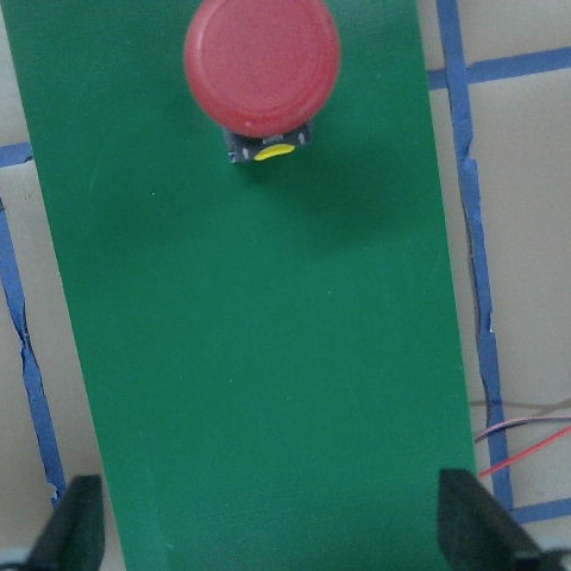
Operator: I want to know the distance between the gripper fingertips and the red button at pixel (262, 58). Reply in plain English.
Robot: The straight-line distance between the gripper tips and the red button at pixel (262, 58) is 12 cm.
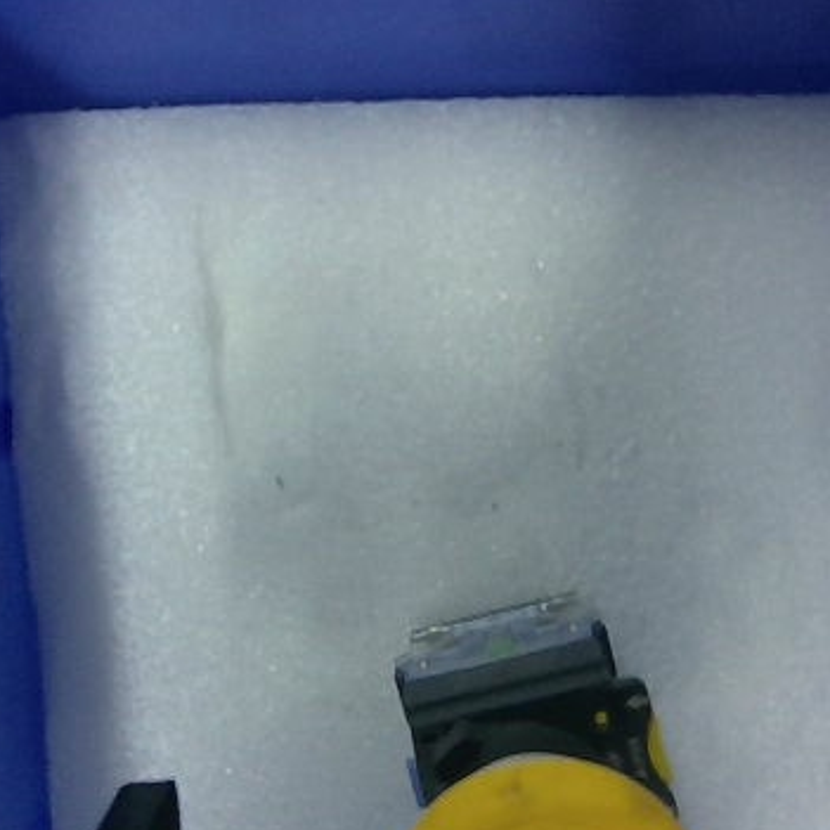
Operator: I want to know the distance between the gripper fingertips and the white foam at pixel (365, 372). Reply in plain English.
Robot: The straight-line distance between the gripper tips and the white foam at pixel (365, 372) is 8 cm.
